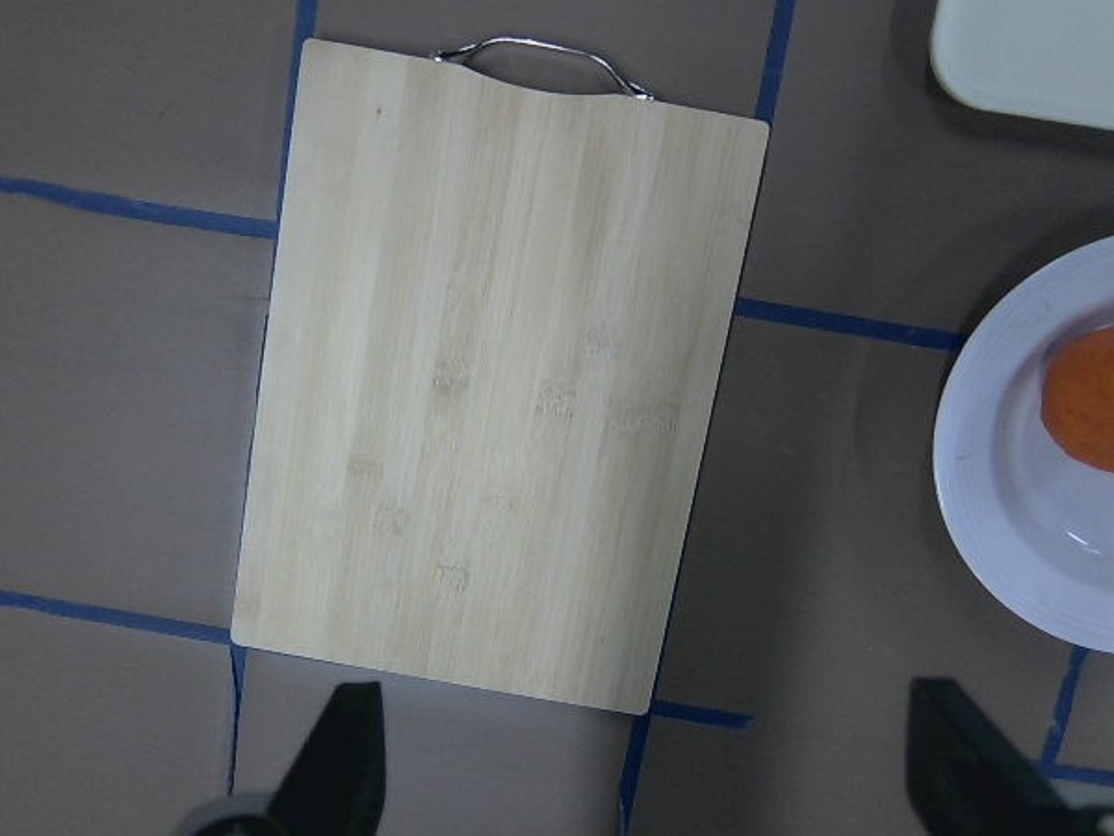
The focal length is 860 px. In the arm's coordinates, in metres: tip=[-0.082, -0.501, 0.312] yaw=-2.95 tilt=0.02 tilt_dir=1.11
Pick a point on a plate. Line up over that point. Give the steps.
Plate: at (1059, 537)
Spot straight below the gripper: (604, 427)
Gap right in the image ~ 0.249 m
Gap up in the image ~ -0.067 m
Image right, in the arm's axes = (cos(yaw), sin(yaw)) = (cos(-2.95), sin(-2.95)) = (-0.982, -0.190)
Image up, in the arm's axes = (-sin(yaw), cos(yaw)) = (0.190, -0.982)
Move = gap right * image right + gap up * image up = 0.249 * (-0.982, -0.190) + (-0.067) * (0.190, -0.982) = (-0.257, 0.018) m
Goal = tip + move = (-0.082, -0.501) + (-0.257, 0.018) = (-0.339, -0.483) m
Distance to move = sqrt((-0.257)**2 + 0.018**2) = 0.258 m
Lined up before moving (within 0.02 m)? 0.258 >= 0.02, so no
